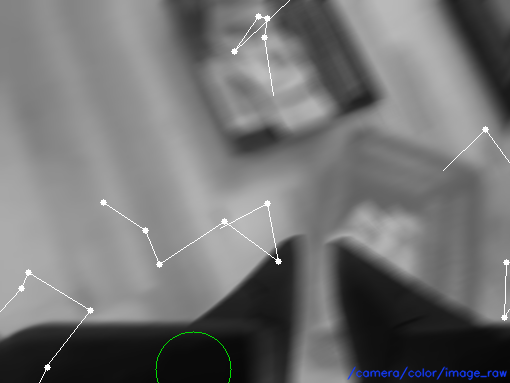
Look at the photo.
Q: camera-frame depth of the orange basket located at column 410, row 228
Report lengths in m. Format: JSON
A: {"result_m": 0.266}
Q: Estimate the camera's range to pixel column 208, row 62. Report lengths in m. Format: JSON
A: {"result_m": 0.263}
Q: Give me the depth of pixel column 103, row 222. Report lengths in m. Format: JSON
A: {"result_m": 0.231}
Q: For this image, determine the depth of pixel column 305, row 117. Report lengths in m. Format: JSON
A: {"result_m": 0.262}
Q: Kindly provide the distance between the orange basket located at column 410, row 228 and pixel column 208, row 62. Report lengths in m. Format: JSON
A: {"result_m": 0.203}
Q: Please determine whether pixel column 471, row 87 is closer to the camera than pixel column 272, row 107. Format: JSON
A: {"result": false}
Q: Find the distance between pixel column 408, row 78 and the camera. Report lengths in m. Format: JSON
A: {"result_m": 0.311}
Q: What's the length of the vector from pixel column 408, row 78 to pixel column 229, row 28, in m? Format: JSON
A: {"result_m": 0.168}
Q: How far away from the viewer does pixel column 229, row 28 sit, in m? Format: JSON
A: {"result_m": 0.272}
